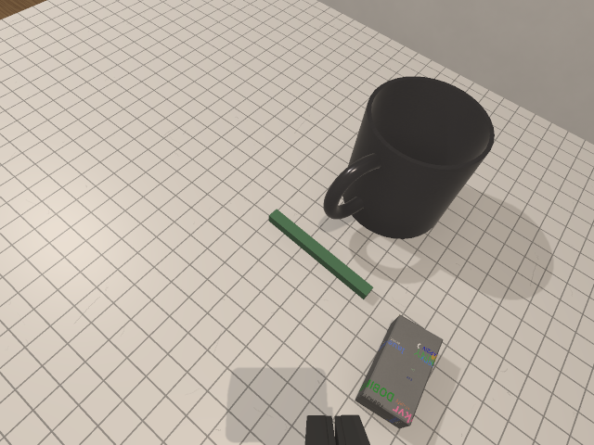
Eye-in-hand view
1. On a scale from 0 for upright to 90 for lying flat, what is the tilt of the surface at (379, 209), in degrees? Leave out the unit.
0
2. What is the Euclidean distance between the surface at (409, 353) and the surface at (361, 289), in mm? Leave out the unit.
53
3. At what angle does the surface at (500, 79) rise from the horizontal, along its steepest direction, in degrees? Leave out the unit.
90
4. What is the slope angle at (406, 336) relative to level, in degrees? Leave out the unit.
0
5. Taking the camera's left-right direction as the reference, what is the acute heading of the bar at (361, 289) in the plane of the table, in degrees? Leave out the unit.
42
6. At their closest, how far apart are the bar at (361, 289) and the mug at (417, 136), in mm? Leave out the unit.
21
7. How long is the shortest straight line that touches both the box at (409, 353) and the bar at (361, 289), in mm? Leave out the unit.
24
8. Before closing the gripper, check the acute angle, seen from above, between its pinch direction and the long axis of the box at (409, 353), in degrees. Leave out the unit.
59
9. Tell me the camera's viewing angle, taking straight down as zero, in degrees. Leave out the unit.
32
